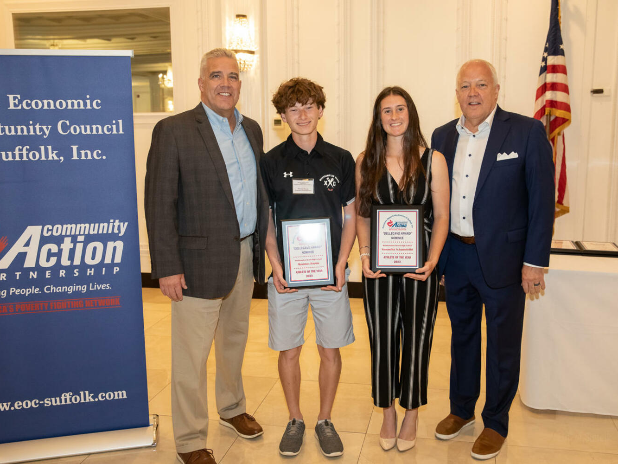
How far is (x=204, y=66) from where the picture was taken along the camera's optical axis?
281 cm

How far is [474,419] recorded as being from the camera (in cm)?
328

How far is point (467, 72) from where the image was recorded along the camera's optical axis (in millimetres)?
2862

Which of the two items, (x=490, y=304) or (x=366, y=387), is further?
(x=366, y=387)

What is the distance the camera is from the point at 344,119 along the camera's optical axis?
225 inches

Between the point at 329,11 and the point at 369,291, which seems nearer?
the point at 369,291

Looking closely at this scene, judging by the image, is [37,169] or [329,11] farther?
[329,11]

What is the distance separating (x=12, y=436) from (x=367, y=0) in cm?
470

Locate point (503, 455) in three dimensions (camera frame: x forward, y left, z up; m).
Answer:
(3.00, -1.03, -1.18)

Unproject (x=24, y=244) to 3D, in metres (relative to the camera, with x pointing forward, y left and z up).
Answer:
(2.80, 1.41, -0.06)

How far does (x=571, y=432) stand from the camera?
10.5 ft

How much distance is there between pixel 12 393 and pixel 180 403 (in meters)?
0.87

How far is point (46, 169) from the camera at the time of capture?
2775 mm

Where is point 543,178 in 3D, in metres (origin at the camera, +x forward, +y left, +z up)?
(2.75, -1.14, 0.26)

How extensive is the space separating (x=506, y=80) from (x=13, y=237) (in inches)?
176

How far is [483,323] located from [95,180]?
3.58 m

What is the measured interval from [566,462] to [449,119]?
3.51 m

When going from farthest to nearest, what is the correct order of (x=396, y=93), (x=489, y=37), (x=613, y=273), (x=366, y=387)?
(x=489, y=37)
(x=366, y=387)
(x=613, y=273)
(x=396, y=93)

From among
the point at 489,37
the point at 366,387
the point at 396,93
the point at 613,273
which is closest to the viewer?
the point at 396,93

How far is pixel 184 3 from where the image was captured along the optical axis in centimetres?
597

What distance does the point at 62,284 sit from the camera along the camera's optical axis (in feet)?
9.37

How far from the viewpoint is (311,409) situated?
3.52 metres

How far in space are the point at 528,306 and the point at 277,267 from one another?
161cm
